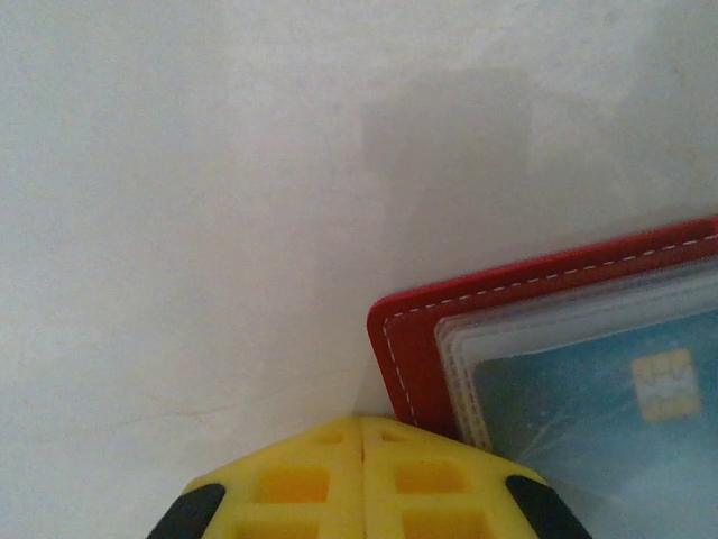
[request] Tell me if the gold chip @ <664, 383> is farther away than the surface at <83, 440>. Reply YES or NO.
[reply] NO
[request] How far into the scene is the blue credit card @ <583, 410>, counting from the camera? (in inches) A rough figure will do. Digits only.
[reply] 3
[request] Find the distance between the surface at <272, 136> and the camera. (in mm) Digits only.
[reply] 75
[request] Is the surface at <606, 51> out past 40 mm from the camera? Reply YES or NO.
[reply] YES
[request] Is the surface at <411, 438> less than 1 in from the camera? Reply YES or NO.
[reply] NO
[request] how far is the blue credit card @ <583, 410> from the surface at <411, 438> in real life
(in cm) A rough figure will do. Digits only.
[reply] 3
